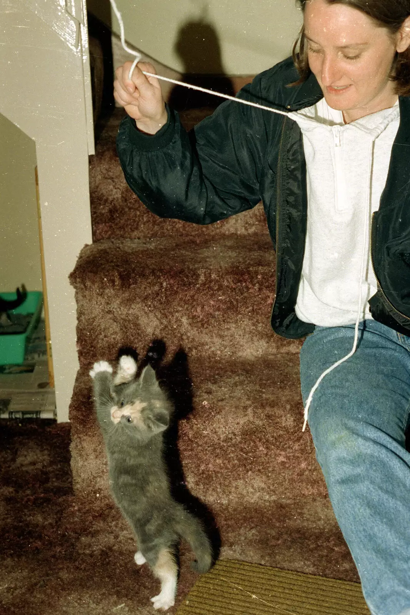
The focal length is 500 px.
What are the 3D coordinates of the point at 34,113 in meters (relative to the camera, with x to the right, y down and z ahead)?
(-0.44, -0.50, 1.28)

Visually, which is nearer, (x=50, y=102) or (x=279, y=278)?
(x=279, y=278)

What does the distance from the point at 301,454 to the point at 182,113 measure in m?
1.19

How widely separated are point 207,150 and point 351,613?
1.01 m

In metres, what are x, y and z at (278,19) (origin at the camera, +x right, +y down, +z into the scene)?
(0.25, -1.00, 1.73)

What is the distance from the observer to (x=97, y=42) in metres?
1.52

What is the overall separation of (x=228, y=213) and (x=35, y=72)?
642 millimetres

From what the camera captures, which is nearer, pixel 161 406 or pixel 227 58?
pixel 161 406

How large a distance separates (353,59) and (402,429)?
0.61 m

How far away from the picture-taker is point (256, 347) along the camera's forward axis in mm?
1396

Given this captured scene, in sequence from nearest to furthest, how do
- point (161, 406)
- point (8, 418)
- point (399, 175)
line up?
1. point (399, 175)
2. point (161, 406)
3. point (8, 418)

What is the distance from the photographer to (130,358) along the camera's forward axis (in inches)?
48.9

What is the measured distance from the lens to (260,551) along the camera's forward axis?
123cm

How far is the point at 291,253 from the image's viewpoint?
98 centimetres

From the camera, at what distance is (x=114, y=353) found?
1.38 metres

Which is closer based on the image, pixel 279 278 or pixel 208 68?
pixel 279 278

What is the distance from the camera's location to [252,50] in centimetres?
191

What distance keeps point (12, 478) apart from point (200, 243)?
0.87 metres

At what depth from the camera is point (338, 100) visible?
0.83m

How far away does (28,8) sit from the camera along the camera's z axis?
1.19 meters

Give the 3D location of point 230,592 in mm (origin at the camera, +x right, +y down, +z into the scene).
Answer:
(58, 637, 1113)

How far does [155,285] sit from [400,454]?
0.75 m

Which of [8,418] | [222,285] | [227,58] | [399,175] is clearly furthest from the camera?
[227,58]
